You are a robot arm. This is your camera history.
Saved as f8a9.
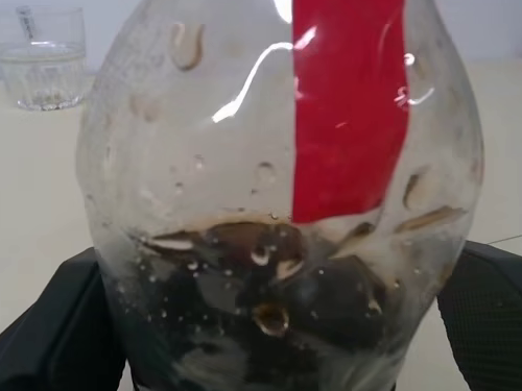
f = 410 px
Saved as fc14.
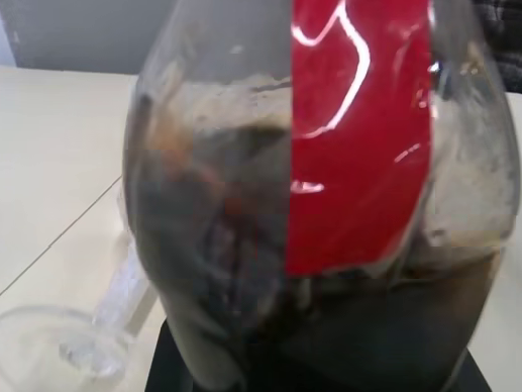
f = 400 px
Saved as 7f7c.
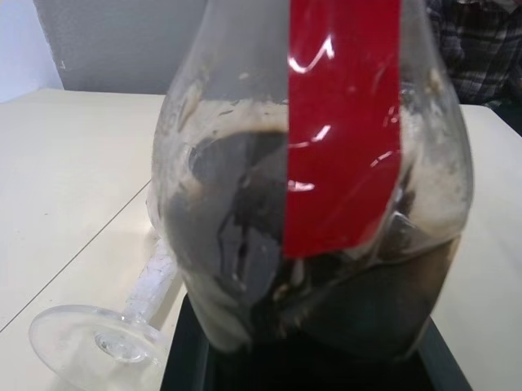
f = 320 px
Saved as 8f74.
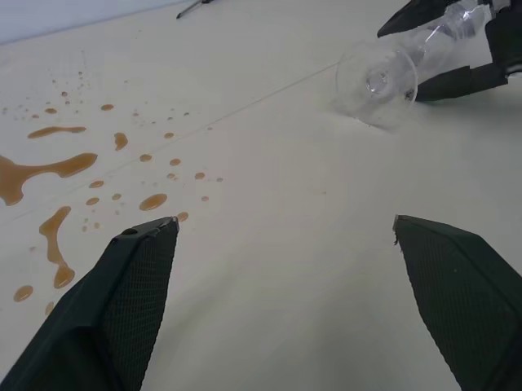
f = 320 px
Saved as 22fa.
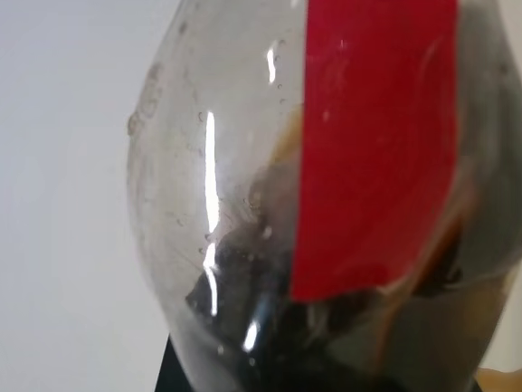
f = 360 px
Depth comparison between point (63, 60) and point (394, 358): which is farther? Point (63, 60).
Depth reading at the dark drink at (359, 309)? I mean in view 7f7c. 61 millimeters.
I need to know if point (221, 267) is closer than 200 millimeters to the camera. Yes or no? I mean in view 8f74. Yes.
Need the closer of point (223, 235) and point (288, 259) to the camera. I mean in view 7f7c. Point (288, 259).
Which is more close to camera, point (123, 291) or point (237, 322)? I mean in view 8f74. Point (123, 291).
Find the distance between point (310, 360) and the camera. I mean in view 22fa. 72 millimeters.
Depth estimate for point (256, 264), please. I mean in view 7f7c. 66 millimeters.
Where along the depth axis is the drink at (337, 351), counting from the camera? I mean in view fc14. 67 millimeters.
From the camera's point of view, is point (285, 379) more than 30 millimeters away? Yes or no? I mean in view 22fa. Yes.
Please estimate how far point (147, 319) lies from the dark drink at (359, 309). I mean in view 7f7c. 153 millimeters.
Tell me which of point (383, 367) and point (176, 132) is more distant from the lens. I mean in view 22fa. Point (176, 132).
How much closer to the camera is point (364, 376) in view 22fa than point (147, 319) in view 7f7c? 116 millimeters.
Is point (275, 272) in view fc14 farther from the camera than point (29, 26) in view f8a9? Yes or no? No.
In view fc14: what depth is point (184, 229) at 74 millimeters.
